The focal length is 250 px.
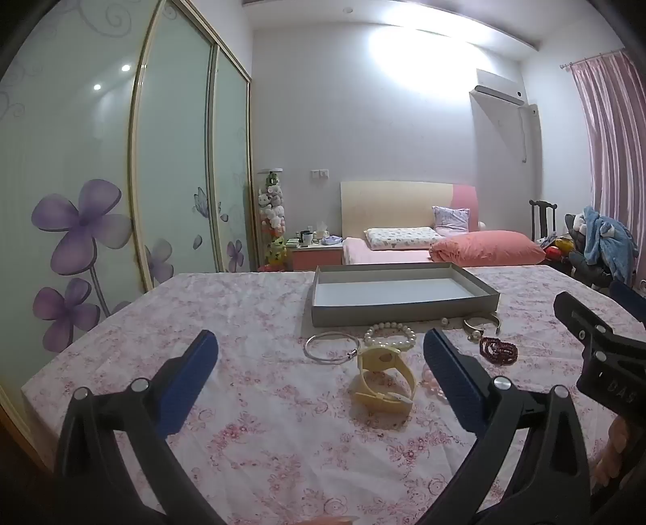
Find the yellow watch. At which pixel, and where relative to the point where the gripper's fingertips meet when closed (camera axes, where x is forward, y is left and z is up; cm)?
(382, 376), offset (12.2, -6.7, -9.1)

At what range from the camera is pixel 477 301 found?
0.347 metres

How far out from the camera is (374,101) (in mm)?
2089

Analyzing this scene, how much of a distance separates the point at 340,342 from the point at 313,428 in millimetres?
147

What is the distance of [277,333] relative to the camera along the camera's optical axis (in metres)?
0.352

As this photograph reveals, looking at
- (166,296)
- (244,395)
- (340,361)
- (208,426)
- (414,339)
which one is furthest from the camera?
(166,296)

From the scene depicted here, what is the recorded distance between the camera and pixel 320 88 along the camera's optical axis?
2071mm

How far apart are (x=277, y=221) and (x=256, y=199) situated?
0.355 metres

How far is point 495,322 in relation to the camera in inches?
12.71

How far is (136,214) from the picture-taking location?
0.774 m

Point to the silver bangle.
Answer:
(332, 343)

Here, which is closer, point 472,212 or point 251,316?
point 251,316

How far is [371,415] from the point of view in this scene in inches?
7.82

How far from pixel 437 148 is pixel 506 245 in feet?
4.847

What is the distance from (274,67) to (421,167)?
190.8 cm

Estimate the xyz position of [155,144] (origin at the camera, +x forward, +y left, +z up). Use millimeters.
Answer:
(892, 806, 571)

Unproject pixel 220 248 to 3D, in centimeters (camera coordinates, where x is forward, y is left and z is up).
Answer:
(165.1, 72.4, 10.5)

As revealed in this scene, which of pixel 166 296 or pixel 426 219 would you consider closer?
pixel 166 296

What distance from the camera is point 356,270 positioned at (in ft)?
1.797
